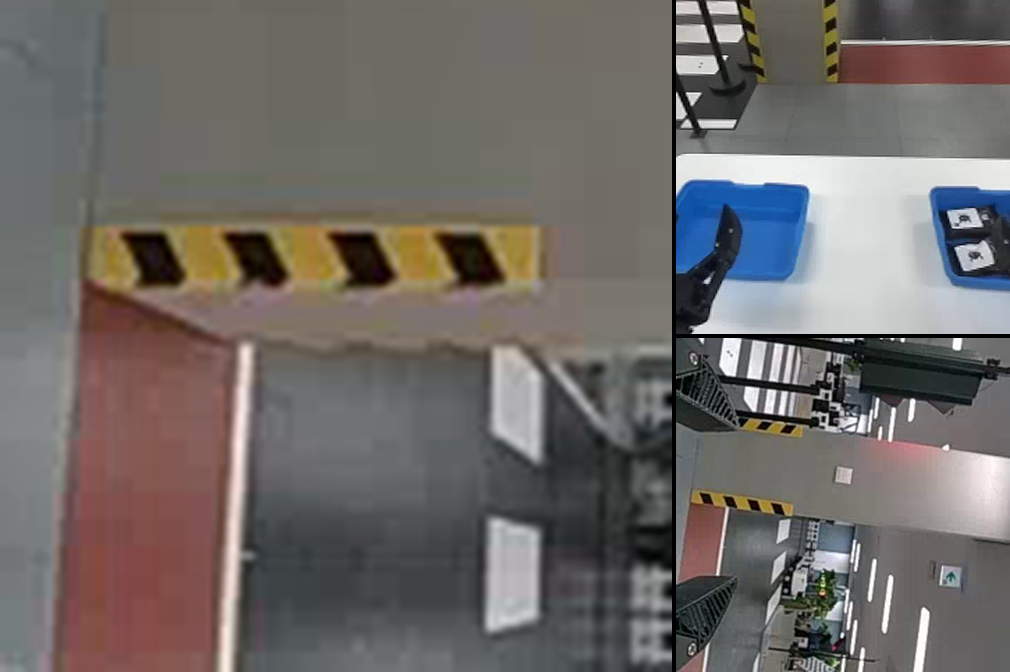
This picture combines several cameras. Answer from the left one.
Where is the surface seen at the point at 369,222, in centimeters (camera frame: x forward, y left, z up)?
(247.1, -6.3, 19.4)

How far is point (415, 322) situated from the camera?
288.4 centimetres

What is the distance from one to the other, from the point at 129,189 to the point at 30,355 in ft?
1.215

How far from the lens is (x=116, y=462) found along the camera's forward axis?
289.2 centimetres

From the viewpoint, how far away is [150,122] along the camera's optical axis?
261.6cm

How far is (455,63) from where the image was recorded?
248.3cm

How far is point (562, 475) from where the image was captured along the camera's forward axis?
9.530 metres

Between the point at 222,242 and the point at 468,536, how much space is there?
4.072 m

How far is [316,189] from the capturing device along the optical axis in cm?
251.0

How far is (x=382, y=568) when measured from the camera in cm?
491.2

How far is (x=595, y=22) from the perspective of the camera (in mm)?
2429

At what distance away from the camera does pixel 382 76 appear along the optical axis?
8.253 feet

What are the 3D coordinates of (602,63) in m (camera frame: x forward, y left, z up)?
(2.412, -0.456, 0.466)

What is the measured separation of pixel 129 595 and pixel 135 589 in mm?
26

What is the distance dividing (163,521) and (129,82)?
96.1 centimetres

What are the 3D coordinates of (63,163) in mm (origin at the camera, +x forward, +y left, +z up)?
(2523, 453, 296)
